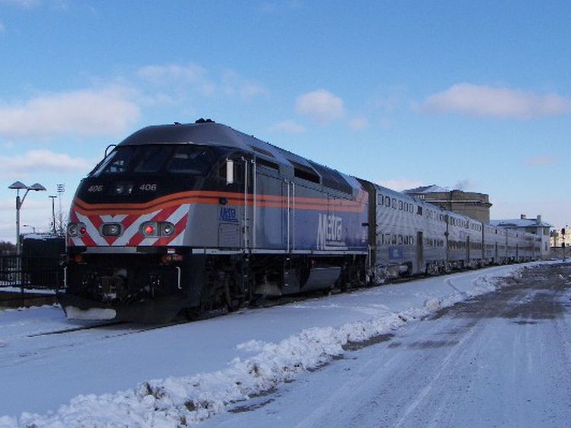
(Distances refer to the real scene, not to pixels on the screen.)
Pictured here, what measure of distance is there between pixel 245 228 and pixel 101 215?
10.7 ft

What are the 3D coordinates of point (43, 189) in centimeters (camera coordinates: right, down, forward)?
(-1127, -117, 2967)

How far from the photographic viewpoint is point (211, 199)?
1258 centimetres

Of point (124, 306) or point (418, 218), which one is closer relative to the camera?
point (124, 306)

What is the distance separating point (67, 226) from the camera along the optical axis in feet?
41.4

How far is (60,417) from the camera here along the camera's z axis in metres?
5.55

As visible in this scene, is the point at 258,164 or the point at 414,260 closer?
the point at 258,164

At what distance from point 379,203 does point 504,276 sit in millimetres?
12240

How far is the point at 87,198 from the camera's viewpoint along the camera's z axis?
40.5 ft

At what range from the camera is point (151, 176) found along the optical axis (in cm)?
1225

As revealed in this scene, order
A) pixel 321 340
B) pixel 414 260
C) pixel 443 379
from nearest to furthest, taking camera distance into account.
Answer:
pixel 443 379 → pixel 321 340 → pixel 414 260

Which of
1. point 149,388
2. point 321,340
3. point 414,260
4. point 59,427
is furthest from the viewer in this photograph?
point 414,260

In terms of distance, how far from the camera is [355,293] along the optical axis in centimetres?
2162

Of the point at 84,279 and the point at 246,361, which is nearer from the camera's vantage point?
the point at 246,361

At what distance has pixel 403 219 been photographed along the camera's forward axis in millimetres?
31068

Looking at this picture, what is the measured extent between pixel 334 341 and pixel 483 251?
156 feet

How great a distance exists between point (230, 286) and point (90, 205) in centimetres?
354

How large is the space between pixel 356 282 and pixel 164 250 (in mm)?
13591

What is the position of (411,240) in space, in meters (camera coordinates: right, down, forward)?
(6.35, 1.34, 32.28)

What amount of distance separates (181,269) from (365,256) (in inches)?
552

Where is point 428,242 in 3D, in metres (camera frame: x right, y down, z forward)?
(8.02, 1.58, 36.04)

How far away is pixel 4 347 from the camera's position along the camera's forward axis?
387 inches

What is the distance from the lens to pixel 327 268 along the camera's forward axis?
65.9 ft
